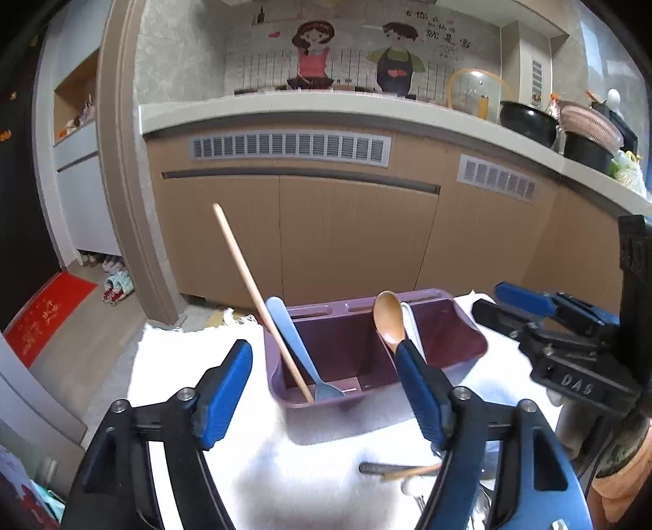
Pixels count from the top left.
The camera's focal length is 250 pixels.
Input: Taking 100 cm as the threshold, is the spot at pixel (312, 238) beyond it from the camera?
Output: No
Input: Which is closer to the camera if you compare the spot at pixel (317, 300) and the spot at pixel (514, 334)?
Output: spot at pixel (514, 334)
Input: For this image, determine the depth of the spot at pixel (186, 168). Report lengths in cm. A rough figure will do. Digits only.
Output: 67
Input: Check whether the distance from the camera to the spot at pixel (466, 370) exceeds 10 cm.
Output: Yes
